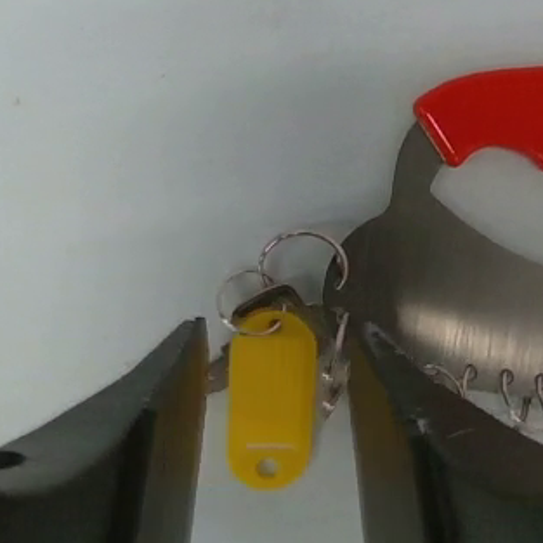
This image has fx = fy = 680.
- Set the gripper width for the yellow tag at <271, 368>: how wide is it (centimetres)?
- About 2.0 cm, judging by the image.
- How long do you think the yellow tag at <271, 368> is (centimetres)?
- Somewhere around 4.2 cm.
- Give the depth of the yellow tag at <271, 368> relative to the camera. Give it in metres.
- I'd estimate 0.157 m.
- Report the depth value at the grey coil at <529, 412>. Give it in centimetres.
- Somewhere near 18.7 cm.
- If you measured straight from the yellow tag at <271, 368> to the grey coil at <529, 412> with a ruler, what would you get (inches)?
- It comes to 3.1 in.
